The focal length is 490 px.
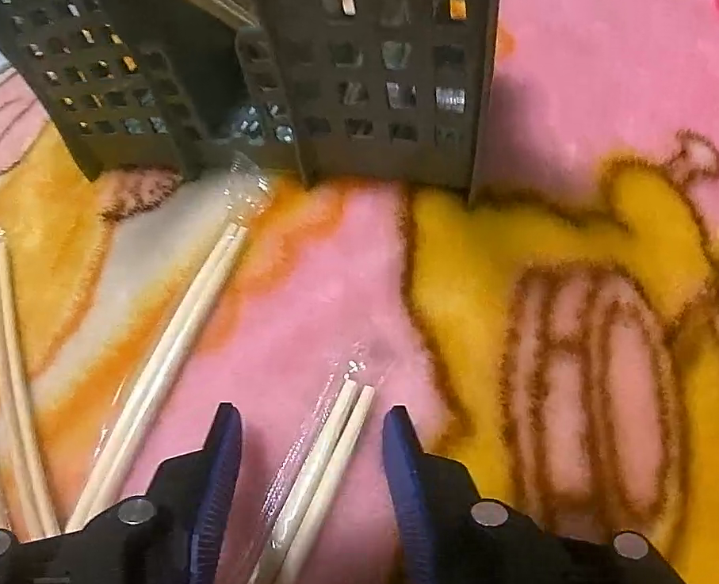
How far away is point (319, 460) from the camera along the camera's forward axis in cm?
12.3

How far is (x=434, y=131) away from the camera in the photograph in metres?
0.14

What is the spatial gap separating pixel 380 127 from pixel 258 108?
0.134ft

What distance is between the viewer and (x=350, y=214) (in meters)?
0.17

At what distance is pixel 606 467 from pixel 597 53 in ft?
0.63

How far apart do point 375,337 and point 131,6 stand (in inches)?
4.94

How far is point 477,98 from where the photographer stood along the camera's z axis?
0.419 feet

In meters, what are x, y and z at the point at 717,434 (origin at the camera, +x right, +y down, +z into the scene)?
(0.108, 0.041, 0.111)

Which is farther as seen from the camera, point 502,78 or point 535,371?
point 502,78

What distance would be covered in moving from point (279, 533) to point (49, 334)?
0.376 feet

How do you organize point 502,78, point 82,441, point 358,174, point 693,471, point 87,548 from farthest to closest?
point 502,78 → point 358,174 → point 82,441 → point 693,471 → point 87,548

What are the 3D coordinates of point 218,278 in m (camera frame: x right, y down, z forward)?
(-0.046, -0.005, 0.155)

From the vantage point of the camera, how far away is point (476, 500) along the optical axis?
8.5cm

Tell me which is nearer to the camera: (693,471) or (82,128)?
(693,471)

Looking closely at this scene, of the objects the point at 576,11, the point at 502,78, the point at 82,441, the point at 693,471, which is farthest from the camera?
the point at 576,11

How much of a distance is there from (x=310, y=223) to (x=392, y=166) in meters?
0.03

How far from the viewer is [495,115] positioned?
0.18m

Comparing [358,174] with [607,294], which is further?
[358,174]

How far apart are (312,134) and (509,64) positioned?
10.8cm

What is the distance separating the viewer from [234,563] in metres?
0.11

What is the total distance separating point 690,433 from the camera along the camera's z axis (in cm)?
11.3

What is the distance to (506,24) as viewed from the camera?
0.711 feet

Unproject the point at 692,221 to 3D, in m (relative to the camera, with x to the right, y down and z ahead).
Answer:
(0.124, -0.026, 0.148)
